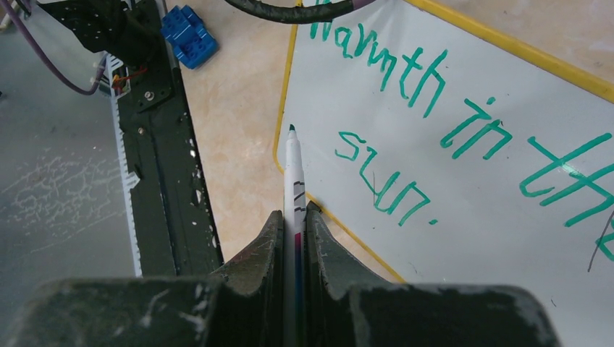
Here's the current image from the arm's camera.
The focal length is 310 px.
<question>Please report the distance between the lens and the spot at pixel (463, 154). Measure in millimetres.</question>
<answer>191 millimetres</answer>
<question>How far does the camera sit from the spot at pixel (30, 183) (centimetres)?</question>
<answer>51 centimetres</answer>
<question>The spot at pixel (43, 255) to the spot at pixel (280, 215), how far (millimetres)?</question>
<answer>529 millimetres</answer>
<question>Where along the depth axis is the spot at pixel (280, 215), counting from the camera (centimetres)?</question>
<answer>13 centimetres</answer>
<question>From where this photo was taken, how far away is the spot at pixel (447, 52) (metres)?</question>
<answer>0.17 metres</answer>
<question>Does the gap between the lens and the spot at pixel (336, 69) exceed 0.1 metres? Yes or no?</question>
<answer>Yes</answer>
